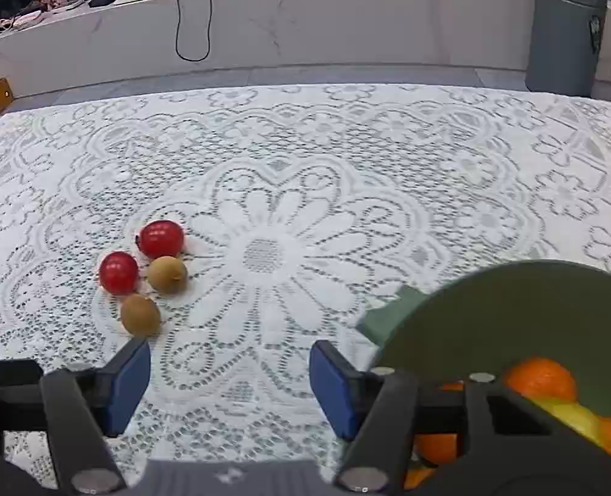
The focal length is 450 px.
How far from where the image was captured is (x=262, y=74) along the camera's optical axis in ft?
4.956

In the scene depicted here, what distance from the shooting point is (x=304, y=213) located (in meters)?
0.368

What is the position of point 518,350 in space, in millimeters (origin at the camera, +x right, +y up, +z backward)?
(119, -56, -229)

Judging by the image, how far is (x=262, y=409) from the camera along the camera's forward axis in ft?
0.828

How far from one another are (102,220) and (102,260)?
8.2 cm

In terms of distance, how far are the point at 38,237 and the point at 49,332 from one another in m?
0.119

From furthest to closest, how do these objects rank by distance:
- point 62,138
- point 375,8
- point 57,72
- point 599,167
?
1. point 57,72
2. point 375,8
3. point 62,138
4. point 599,167

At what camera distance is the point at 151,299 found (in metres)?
0.291

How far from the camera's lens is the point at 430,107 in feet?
1.567

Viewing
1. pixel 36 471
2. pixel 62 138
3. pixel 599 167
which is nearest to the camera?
pixel 36 471

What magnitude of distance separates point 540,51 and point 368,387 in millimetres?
1555

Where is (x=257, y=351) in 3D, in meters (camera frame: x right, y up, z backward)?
(-0.029, -0.064, -0.280)

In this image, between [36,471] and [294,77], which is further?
[294,77]

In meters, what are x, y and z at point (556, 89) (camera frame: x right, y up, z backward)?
(0.847, 0.505, -1.282)

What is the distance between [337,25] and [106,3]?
33.89 inches

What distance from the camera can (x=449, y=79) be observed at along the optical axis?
1.425m

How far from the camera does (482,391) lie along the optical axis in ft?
0.289

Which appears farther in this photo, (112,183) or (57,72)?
(57,72)

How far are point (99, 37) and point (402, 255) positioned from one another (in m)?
1.603

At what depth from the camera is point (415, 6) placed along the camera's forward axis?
1.351 metres

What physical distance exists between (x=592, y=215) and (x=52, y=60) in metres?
1.858

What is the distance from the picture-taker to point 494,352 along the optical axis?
0.755 ft

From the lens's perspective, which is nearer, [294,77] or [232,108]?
[232,108]
